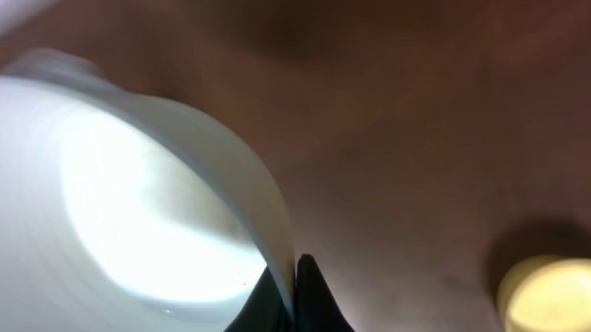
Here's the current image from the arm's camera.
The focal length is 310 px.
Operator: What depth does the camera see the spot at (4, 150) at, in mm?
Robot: Its depth is about 119 mm.
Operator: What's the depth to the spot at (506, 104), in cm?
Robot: 32 cm or so.
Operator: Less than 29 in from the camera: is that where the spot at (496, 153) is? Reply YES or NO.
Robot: YES.
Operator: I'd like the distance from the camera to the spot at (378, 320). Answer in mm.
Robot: Roughly 349 mm.
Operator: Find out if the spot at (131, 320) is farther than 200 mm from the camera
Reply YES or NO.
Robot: NO.
